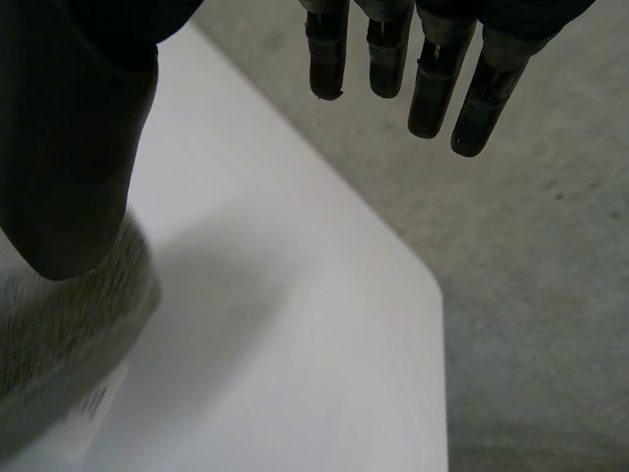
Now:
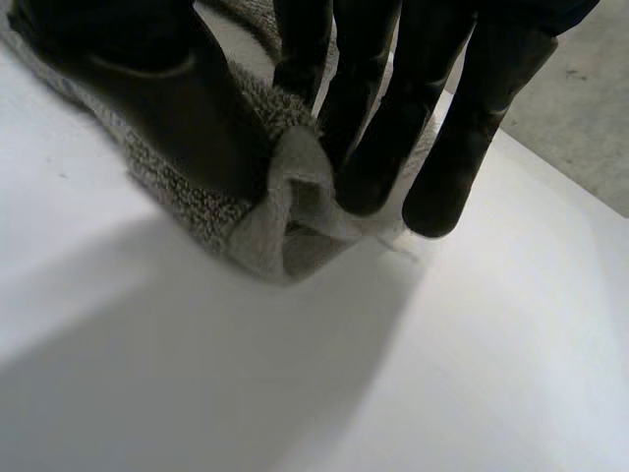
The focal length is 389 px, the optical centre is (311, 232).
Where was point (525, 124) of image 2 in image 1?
[350, 164]
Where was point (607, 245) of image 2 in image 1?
[381, 313]
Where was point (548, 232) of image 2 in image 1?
[314, 322]
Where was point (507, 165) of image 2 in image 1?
[309, 225]
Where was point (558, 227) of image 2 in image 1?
[330, 309]
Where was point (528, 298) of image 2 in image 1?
[228, 456]
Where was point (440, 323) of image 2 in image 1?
out of view
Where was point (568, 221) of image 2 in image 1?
[348, 293]
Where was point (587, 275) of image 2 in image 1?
[333, 375]
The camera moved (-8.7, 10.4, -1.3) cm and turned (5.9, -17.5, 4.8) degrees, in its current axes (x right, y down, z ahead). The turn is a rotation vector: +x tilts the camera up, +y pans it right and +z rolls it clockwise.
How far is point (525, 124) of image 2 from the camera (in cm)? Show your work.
Same point in image 1: (350, 164)
Lens distortion: small
Corrected for the turn = (350, 164) rotated by (-5.9, 17.5, -4.8) degrees = (472, 193)
Parallax in y = 193 - 124 = 69 px
Pixels from centre = 193 - 232 = -39 px
Depth = (focal length * move down - pixels from centre * move ahead) / parallax = (389 * 10.4 - (-39) * (-1.3)) / 69 = (4045.6 - 50.7) / 69 = 3994.9 / 69 = 57.9 cm
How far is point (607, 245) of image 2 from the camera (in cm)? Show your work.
Same point in image 1: (381, 313)
Lens distortion: small
Corrected for the turn = (381, 313) rotated by (-5.9, 17.5, -4.8) degrees = (529, 356)
Parallax in y = 356 - 245 = 111 px
Pixels from centre = 356 - 232 = 124 px
Depth = (focal length * move down - pixels from centre * move ahead) / parallax = (389 * 10.4 - 124 * (-1.3)) / 111 = (4045.6 - (-161.2)) / 111 = 4206.8 / 111 = 37.9 cm
